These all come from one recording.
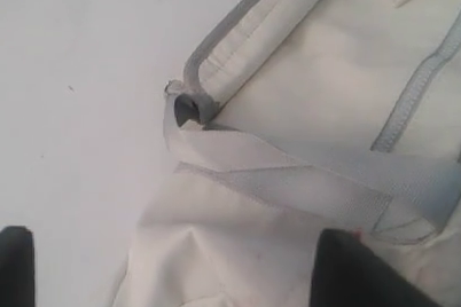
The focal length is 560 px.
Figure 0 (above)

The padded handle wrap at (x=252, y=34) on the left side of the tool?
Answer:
Nope
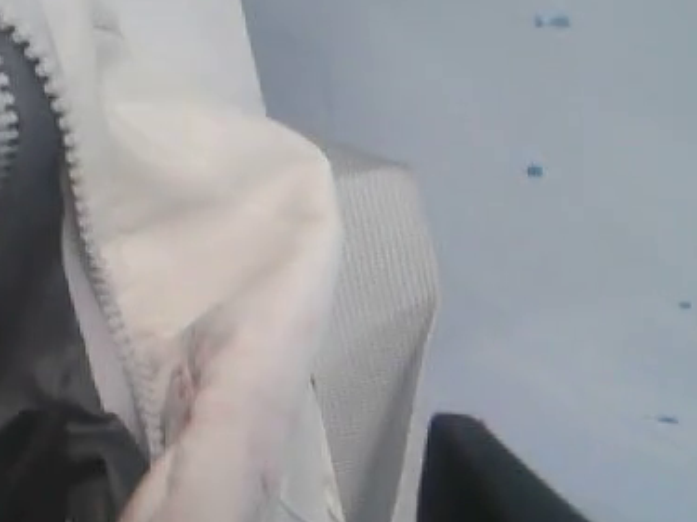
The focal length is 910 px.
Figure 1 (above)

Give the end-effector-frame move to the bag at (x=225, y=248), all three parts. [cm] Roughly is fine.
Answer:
0 cm left, 0 cm up, 8 cm forward
